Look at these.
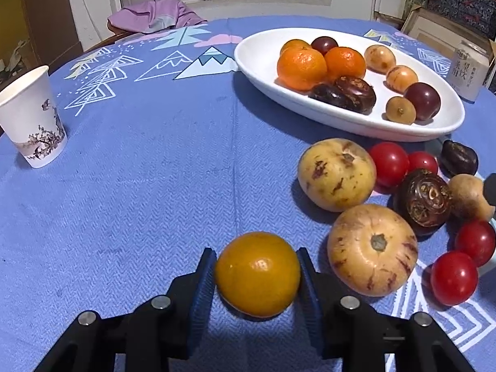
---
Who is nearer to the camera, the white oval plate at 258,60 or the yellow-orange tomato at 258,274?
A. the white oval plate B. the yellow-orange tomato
B. the yellow-orange tomato

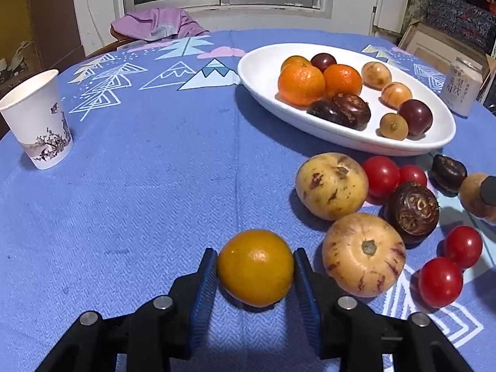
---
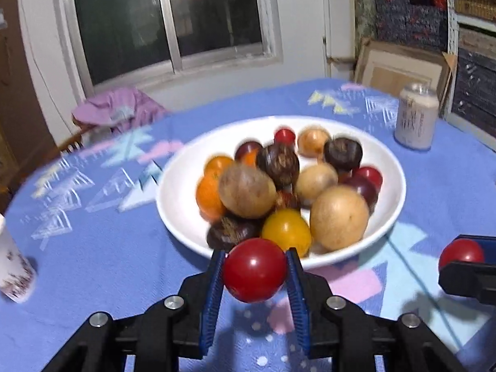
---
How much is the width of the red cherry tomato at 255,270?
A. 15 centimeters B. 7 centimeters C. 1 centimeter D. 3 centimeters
D. 3 centimeters

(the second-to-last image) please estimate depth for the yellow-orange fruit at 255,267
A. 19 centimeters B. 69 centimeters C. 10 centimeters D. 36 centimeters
C. 10 centimeters

